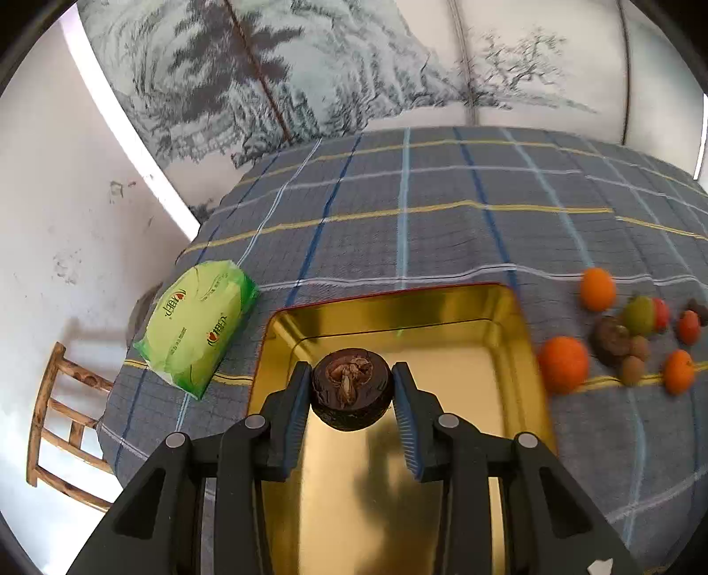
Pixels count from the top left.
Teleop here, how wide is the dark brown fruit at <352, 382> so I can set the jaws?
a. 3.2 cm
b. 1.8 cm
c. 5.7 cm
a

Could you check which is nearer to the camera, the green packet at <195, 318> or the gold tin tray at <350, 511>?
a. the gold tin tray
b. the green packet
a

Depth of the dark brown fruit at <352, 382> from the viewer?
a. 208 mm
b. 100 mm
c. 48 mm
b

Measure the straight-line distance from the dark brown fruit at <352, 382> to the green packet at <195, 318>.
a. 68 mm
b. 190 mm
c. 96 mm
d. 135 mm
b

